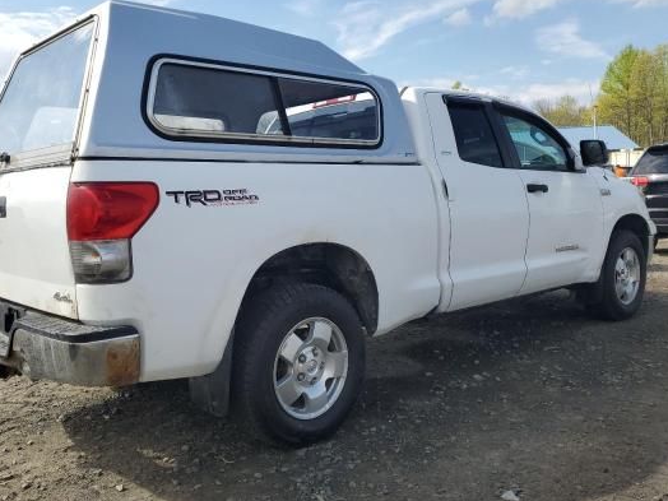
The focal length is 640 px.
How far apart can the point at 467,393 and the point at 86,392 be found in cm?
256

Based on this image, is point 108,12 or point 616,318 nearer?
point 108,12

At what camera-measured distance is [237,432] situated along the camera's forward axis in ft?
11.9

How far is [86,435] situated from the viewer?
3655 mm

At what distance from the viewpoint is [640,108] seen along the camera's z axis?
189 feet

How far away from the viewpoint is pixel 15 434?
369 cm

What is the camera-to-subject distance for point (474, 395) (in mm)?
4183

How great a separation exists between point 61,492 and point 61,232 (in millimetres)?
1287

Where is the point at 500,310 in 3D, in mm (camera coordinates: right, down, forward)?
(1664, 600, 6479)

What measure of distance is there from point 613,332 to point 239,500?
12.8ft

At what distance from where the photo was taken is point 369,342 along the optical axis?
18.0ft

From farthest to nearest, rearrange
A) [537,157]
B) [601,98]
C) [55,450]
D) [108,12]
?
[601,98]
[537,157]
[55,450]
[108,12]

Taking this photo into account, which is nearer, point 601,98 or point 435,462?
point 435,462

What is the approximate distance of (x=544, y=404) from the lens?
4012 mm

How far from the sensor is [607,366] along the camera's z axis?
4703 millimetres

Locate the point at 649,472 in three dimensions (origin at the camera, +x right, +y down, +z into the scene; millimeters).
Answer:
(1521, 1070, 3132)

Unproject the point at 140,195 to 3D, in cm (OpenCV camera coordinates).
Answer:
(-81, -23, 269)

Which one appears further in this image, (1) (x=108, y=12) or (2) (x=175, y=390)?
(2) (x=175, y=390)

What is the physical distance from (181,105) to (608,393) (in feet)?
10.4

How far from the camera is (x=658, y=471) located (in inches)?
124

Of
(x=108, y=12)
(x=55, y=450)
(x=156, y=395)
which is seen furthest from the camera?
(x=156, y=395)

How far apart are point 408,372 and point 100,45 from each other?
2.96 meters

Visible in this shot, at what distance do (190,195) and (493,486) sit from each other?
1.94 m
